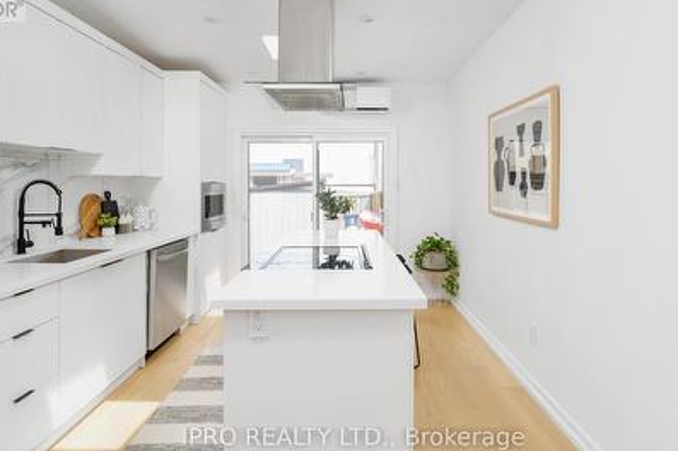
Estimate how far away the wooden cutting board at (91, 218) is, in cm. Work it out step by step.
Edge pixels: (91, 192), (88, 238)
Actual span ≈ 36.3 cm
Span in pixels = √((91 - 88)² + (238 - 192)²) = 46 px
Focal length ≈ 410 px
Depth = focal length × actual span / span in pixels = 410 × 36.3 / 46 = 323.5 cm
